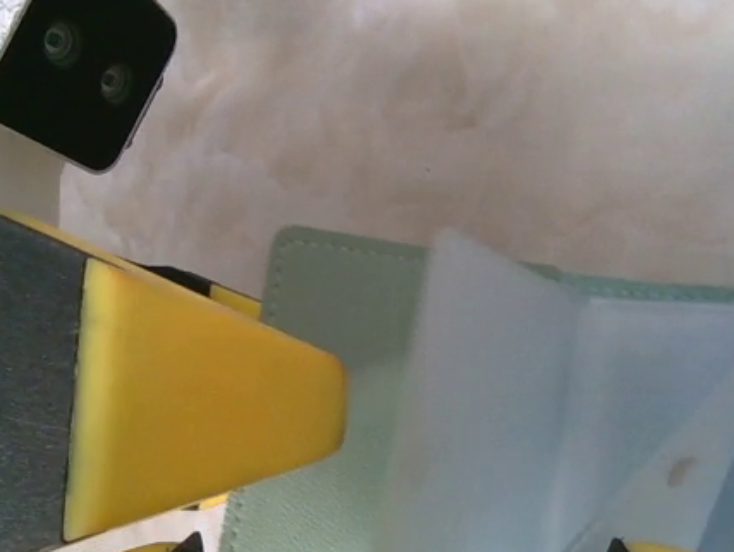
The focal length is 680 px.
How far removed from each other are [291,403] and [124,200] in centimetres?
24.1

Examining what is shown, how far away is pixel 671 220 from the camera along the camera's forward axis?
0.436 ft

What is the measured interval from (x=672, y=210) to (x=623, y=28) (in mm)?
44

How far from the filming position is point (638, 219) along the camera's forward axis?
138 mm

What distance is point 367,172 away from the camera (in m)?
0.200

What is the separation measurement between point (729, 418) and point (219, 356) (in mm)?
86

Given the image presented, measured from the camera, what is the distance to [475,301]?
0.369 ft

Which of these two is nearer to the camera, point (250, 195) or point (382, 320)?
point (382, 320)

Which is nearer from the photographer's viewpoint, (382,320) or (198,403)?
(198,403)

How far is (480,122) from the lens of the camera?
173mm

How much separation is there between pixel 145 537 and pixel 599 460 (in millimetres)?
193

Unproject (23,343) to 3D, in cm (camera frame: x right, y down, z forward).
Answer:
(-4.4, 0.9, 8.9)

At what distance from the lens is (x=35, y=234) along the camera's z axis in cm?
9.1

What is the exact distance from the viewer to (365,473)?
0.125 m

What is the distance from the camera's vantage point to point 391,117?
0.197m

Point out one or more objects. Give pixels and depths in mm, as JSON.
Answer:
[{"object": "blue-grey leaves", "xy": [569, 417], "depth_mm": 126}, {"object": "green cover", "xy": [294, 520], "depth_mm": 129}]

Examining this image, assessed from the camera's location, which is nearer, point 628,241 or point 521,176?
point 628,241

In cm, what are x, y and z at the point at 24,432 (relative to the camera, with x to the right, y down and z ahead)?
(-4.4, 2.0, 8.7)
